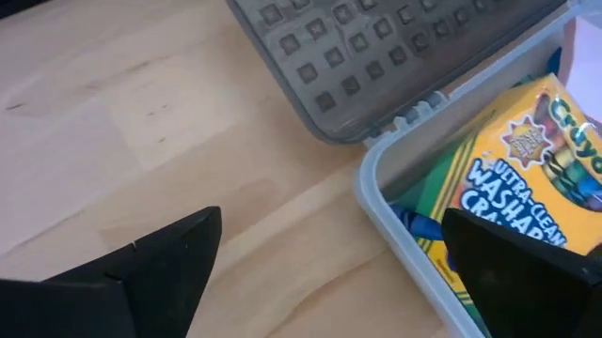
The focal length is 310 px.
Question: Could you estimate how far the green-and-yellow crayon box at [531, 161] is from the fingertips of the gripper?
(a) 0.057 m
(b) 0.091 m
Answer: (b) 0.091 m

